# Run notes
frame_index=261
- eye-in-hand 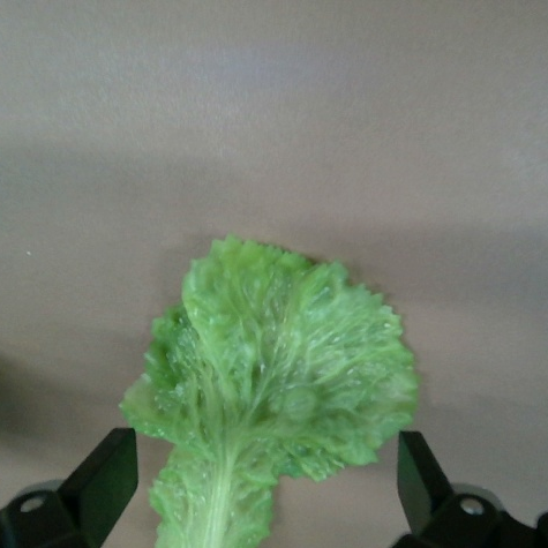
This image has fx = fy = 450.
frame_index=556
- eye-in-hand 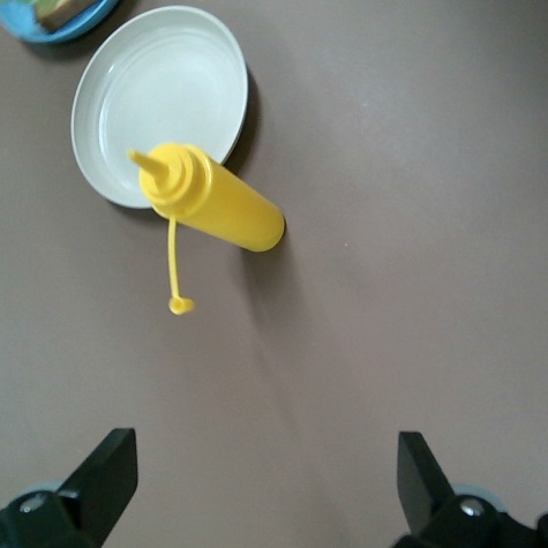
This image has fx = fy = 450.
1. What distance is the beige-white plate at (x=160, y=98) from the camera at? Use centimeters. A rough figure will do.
45
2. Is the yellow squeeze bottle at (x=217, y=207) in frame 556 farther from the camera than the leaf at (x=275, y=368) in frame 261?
Yep
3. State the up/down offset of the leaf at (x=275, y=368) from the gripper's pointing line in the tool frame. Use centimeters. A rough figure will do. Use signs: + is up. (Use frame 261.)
2
